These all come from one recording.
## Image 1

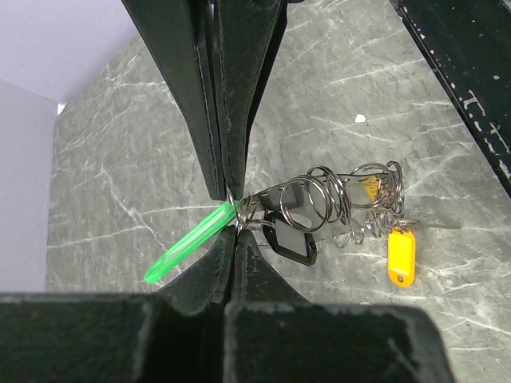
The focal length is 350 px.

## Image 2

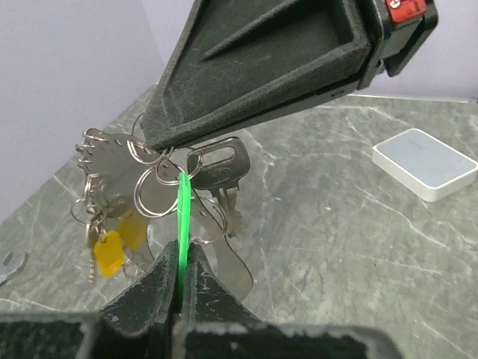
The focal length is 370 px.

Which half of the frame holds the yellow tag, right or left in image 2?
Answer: Left.
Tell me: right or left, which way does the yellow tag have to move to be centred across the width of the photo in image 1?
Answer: Left.
